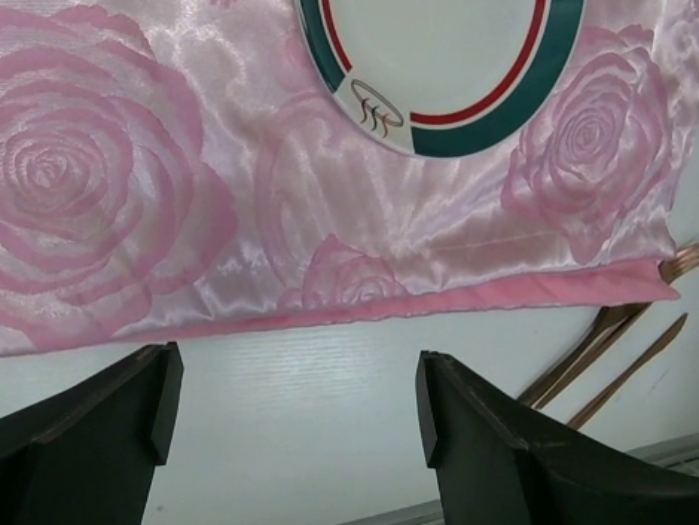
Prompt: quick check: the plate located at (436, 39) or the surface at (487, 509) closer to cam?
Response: surface at (487, 509)

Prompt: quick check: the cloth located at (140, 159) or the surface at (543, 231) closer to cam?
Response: cloth located at (140, 159)

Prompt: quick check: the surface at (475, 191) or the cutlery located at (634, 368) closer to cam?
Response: surface at (475, 191)

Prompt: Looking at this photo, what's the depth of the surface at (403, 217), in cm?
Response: 37.0

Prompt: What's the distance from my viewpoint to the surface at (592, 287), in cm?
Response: 46.8

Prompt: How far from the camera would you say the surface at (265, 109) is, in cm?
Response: 31.7

